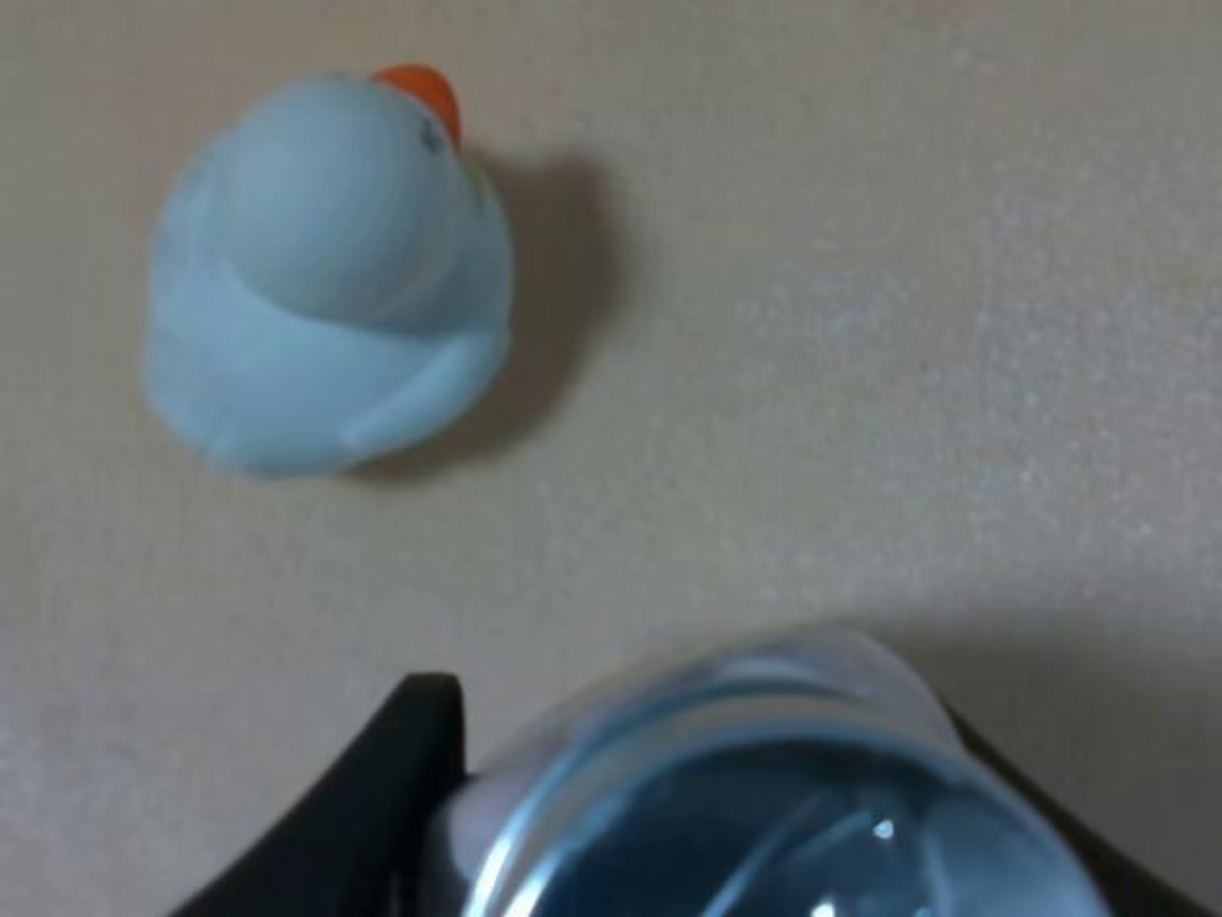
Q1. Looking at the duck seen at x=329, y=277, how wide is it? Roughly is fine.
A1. about 5 centimeters

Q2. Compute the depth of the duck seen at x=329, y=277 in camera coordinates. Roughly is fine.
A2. about 14 centimeters

